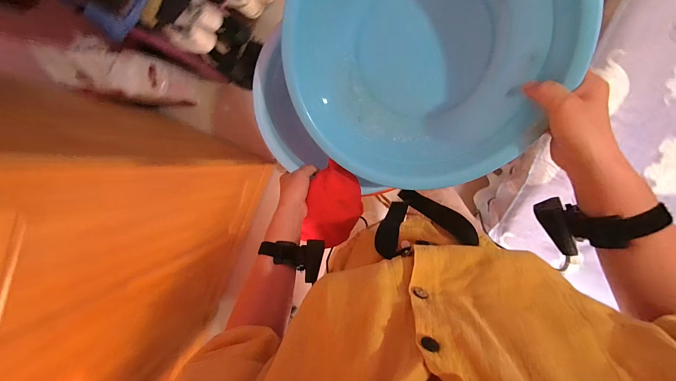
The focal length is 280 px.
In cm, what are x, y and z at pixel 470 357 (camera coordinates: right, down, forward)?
(8.7, 10.9, 18.6)

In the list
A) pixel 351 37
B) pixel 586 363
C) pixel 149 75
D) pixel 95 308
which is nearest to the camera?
pixel 586 363

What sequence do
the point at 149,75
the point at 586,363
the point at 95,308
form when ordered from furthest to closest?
the point at 149,75 > the point at 95,308 > the point at 586,363

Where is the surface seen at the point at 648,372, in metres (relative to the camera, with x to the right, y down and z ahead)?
(0.181, 0.106, 0.166)

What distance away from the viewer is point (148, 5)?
2.389ft

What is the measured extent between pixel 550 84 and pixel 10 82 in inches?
44.01

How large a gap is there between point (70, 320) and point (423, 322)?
0.761 meters

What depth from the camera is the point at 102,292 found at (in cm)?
67.3

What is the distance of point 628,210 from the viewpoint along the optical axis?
284 millimetres

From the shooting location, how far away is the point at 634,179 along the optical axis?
11.17 inches

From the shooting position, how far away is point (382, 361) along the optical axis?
0.202 meters

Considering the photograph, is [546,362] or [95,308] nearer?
[546,362]

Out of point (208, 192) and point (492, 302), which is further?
point (208, 192)

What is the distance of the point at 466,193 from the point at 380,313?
105.1cm

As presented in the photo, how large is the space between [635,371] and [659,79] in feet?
3.384

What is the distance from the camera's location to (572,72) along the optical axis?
0.308 meters

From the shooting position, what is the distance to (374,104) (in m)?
0.501

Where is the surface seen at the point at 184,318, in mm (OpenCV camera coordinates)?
(-553, 459, 1026)

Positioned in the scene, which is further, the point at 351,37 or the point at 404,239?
the point at 351,37

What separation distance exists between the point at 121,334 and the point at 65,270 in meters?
0.325

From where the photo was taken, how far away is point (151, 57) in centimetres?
103.5

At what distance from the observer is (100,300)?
0.672 metres

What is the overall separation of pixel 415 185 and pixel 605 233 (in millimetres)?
216
